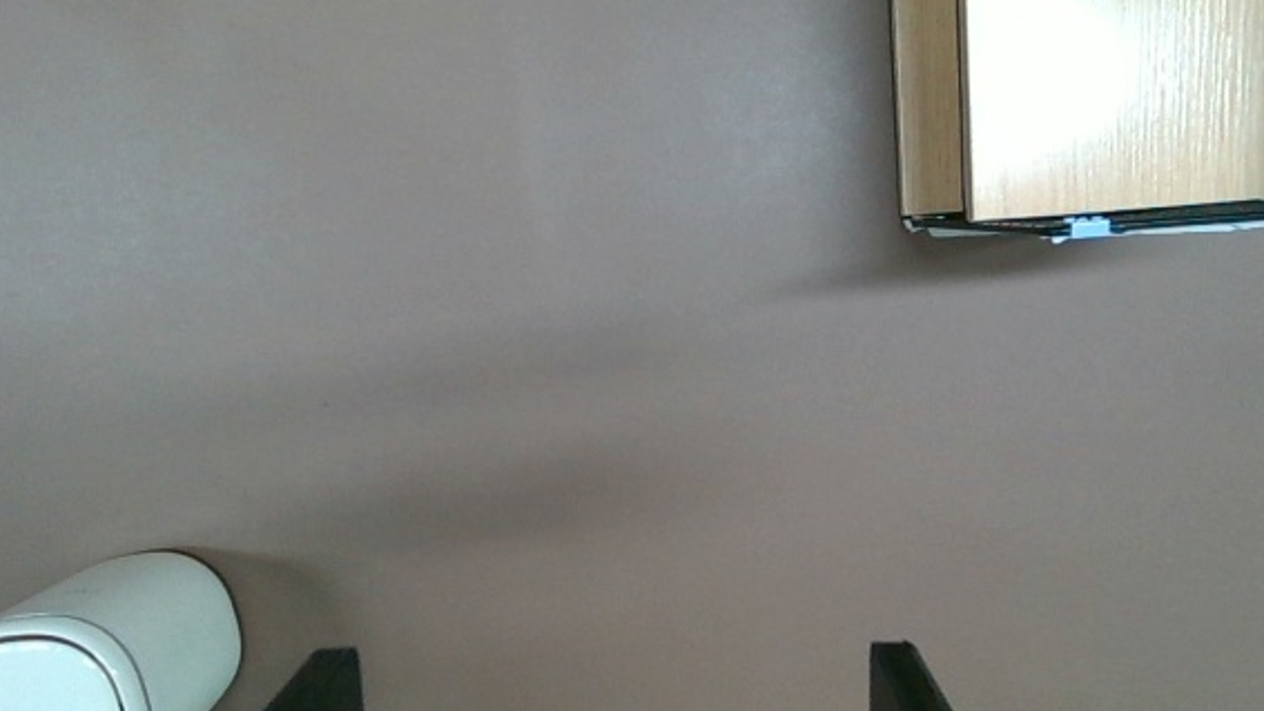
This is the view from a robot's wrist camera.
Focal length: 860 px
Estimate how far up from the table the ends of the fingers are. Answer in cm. The drop is 45.6 cm.
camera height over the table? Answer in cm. The camera is at 60.1 cm.
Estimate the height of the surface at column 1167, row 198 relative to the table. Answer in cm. Its height is 15.7 cm.
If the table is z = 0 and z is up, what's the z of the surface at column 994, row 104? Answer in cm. It's 15.6 cm up.
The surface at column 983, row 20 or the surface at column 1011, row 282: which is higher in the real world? The surface at column 983, row 20 is higher.
